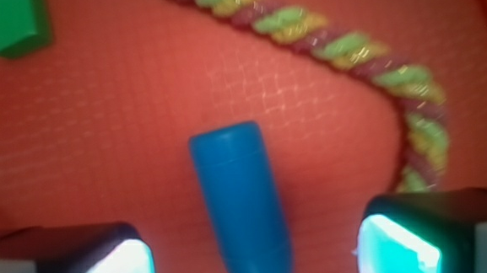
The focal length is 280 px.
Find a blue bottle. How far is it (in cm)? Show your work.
Position in the image: (229, 157)
Edge pixels: (218, 245), (286, 226)
Size in the image = sqrt((286 - 218)**2 + (245 - 226)**2) = 71 px
Real size ~ 2.9 cm
Distance = focal length * real size / size in the image = 280 * 2.9 / 71 = 11.4 cm
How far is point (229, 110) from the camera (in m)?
0.136
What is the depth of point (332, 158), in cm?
13.7
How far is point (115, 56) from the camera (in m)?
0.135
